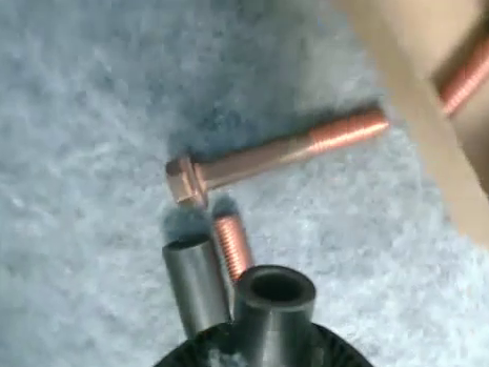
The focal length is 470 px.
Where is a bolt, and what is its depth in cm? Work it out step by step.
Pixel: (191, 178)
Opposite edges: (170, 187), (374, 136)
Apparent size = sqrt((374 - 170)^2 + (187 - 136)^2) = 210 px
True size ≈ 7.0 cm
Depth = focal length * true size / apparent size = 470 * 7.0 / 210 = 15.7 cm
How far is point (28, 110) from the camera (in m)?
0.156
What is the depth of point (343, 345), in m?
0.116
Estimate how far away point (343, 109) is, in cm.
16.2
